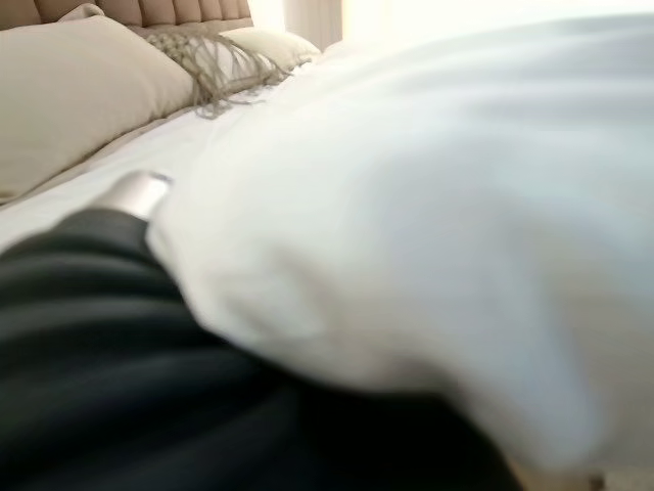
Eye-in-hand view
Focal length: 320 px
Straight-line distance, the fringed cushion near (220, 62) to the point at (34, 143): 56 centimetres.
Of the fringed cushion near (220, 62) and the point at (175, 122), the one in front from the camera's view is the point at (175, 122).
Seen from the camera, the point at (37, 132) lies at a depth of 52 centimetres.
